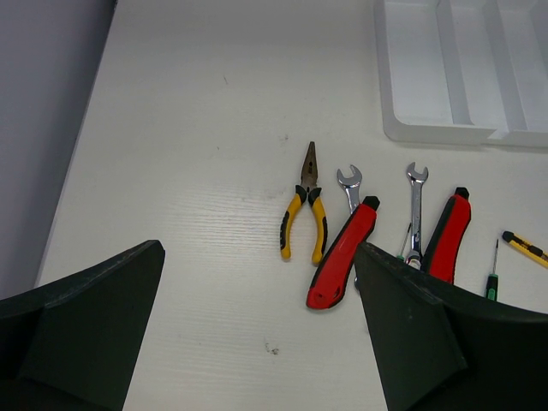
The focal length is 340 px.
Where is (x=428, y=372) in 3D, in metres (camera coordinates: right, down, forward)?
(0.039, 0.040, 0.082)

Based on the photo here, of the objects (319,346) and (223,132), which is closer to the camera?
(319,346)

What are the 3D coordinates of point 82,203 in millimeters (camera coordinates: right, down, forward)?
(-241, -10, 427)

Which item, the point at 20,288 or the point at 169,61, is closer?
the point at 20,288

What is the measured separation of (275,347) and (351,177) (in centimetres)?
23.0

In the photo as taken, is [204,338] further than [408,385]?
Yes

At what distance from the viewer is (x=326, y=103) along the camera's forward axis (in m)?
0.481

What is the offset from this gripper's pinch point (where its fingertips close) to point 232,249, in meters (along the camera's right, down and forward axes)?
(-0.041, 0.030, 0.260)

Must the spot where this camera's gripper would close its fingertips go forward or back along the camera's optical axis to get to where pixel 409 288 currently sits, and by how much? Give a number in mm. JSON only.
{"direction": "back", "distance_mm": 57}

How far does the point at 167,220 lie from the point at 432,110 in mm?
399

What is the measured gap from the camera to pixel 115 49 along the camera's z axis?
0.509 metres

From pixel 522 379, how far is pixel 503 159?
1.632 feet

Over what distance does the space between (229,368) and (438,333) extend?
0.334 metres

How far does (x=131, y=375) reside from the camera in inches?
4.69

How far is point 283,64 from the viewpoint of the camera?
503mm

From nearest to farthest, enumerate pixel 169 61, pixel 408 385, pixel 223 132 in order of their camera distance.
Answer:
1. pixel 408 385
2. pixel 223 132
3. pixel 169 61

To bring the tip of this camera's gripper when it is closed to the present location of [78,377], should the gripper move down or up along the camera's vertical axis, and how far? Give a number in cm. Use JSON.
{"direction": "down", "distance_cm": 2.6}

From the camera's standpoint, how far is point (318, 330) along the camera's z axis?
14.98 inches

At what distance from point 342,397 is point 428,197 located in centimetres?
26.6

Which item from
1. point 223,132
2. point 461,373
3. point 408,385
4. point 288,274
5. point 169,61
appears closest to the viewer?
point 461,373

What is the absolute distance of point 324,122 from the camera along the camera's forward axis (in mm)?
471

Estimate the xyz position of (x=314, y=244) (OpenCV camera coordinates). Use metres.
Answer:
(0.054, 0.041, 0.413)

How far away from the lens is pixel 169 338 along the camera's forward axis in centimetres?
37.5

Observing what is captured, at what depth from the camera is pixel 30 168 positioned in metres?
0.428

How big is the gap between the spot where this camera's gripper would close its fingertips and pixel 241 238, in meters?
0.267

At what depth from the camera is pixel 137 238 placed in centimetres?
41.3

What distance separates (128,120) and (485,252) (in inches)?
19.81
